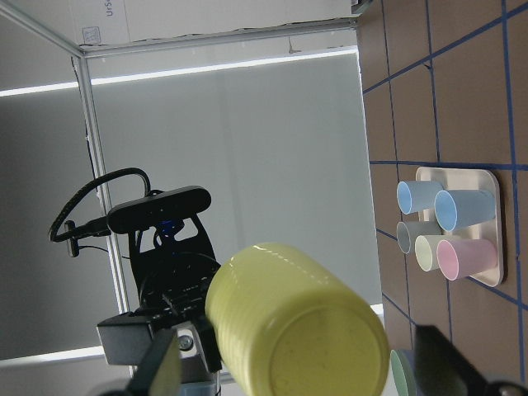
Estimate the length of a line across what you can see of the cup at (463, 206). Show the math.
Actual size ≈ 6.6 cm
Endpoints: (463, 190), (465, 226)
Size in pixels = sqrt((465 - 463)^2 + (226 - 190)^2) = 36 px
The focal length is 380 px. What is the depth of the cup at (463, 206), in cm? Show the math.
Depth = focal length * actual size / size in pixels = 380 * 6.6 / 36 = 69.7 cm
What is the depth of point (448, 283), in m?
0.907
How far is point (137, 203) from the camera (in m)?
0.323
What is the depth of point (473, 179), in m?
0.746
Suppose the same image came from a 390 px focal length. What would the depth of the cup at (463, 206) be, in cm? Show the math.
Depth = focal length * actual size / size in pixels = 390 * 6.6 / 36 = 71.5 cm
